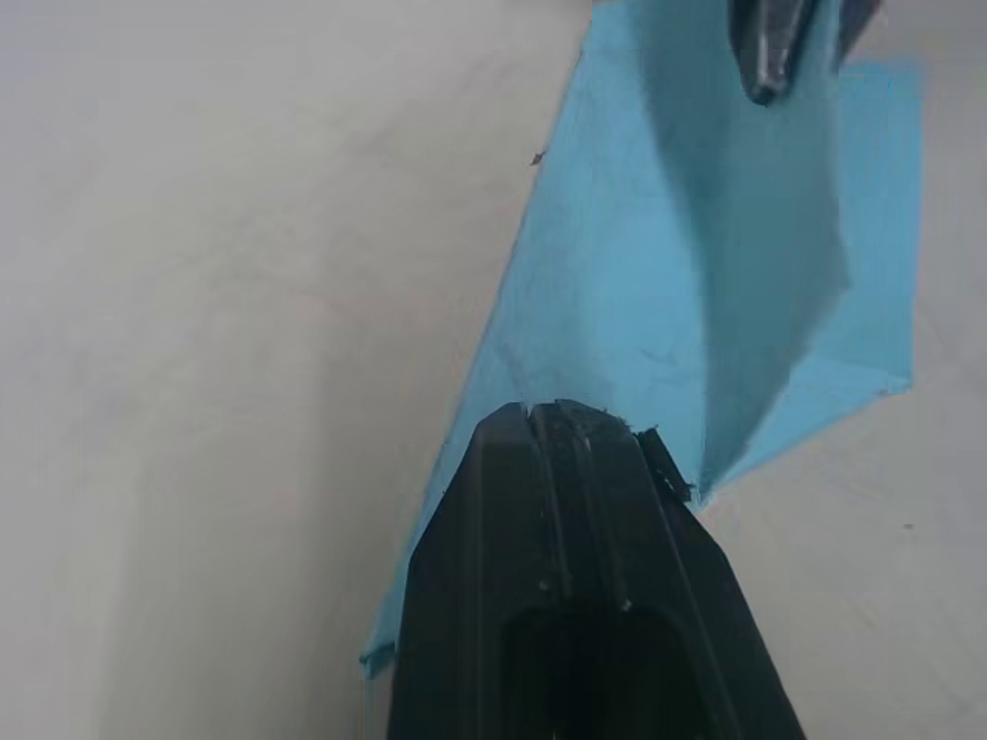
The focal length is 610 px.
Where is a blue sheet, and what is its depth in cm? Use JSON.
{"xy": [707, 285], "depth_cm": 11.0}
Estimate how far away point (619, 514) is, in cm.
6.4
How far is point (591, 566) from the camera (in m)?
0.060
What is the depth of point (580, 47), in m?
0.141
